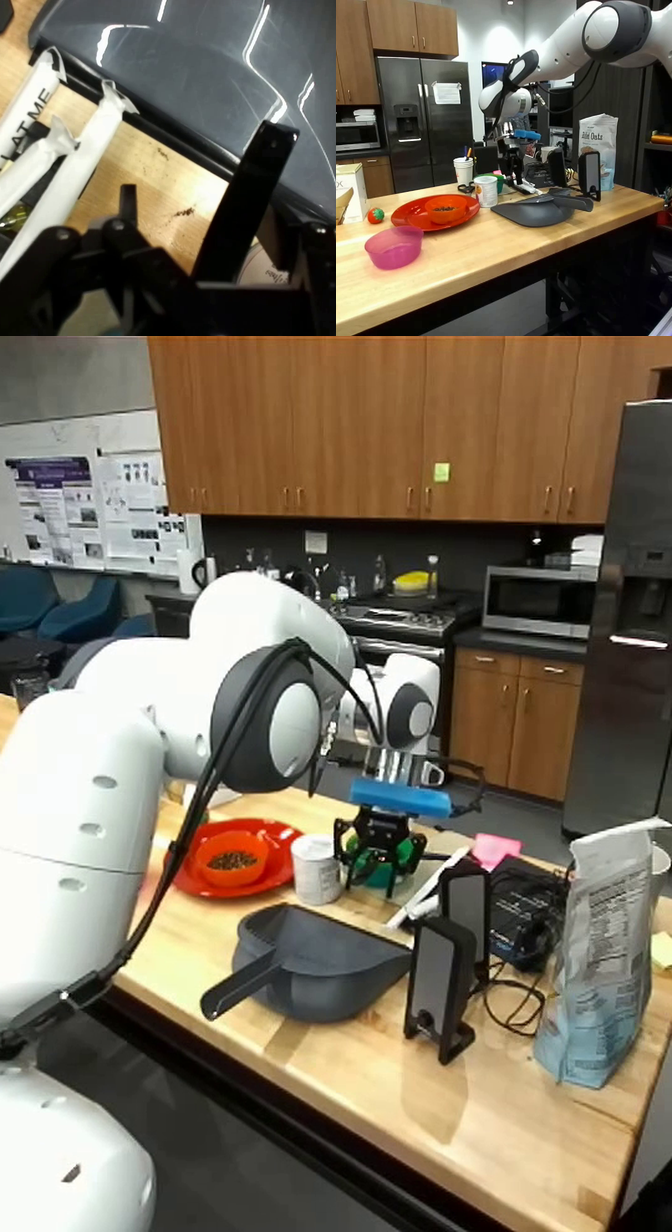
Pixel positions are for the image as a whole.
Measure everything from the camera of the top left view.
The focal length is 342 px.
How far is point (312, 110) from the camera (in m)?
0.222
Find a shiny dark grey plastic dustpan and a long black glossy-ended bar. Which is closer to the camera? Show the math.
Shiny dark grey plastic dustpan: at (172, 66), depth ≈ 20.2 cm
Long black glossy-ended bar: at (242, 205), depth ≈ 13.5 cm
Compare the depths: 13.5 < 20.2
Closer: long black glossy-ended bar
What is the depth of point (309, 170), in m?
0.226
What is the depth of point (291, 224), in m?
0.129
